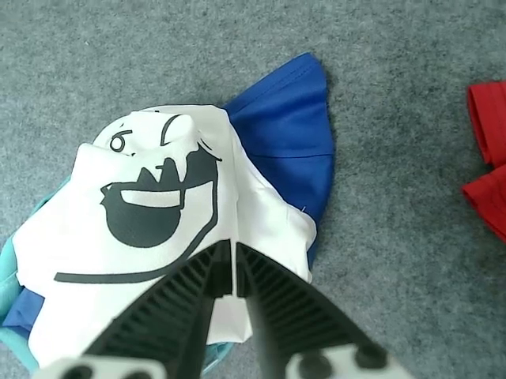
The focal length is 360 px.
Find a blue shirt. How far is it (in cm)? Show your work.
Pixel: (288, 134)
Opposite edges: (267, 76), (327, 197)
Apparent size = √((327 − 267)² + (197 − 76)²) = 135 px
Real size ≈ 10.5 cm
Depth = focal length × real size / apparent size = 360 × 10.5 / 135 = 28.0 cm
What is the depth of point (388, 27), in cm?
27.1
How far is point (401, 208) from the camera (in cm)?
25.4
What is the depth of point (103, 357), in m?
0.079
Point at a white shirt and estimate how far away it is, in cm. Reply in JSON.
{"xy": [159, 205], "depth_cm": 18.8}
